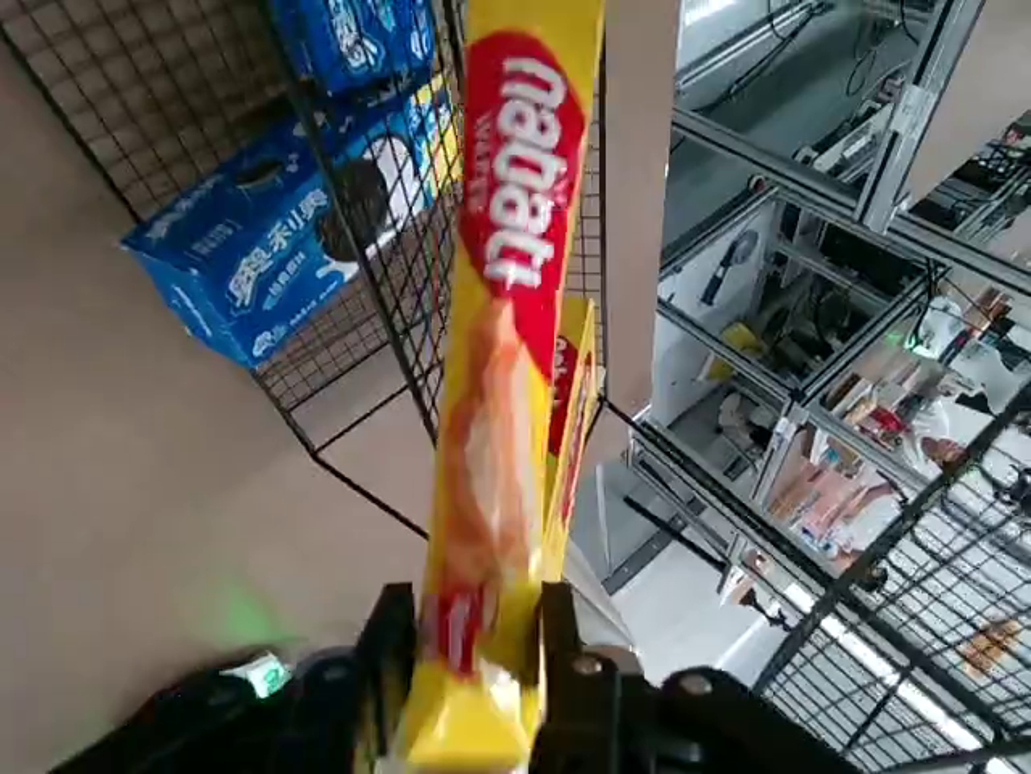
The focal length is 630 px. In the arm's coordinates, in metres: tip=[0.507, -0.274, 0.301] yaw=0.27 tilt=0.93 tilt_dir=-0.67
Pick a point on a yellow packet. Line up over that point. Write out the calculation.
Yellow packet: pixel (498, 389)
Spot straight below the gripper: (222, 273)
Error right in the image ≈ 0.017 m
Error up in the image ≈ 0.058 m (measured in the arm's xy plane; from this camera angle, the point appears below the landing spot)
Image right, in the arm's axes = (cos(yaw), sin(yaw)) = (cos(0.27), sin(0.27)) = (0.964, 0.267)
Image up, in the arm's axes = (-sin(yaw), cos(yaw)) = (-0.267, 0.964)
Move = error right * image right + error up * image up = 0.017 * (0.964, 0.267) + 0.058 * (-0.267, 0.964) = (0.001, 0.060) m
Target = tip + move = (0.507, -0.274) + (0.001, 0.060) = (0.508, -0.214) m
Length of the move = sqrt(0.001^2 + 0.060^2) = 0.060 m
Lined up before moving (within 0.02 m)? 0.060 >= 0.02, so no
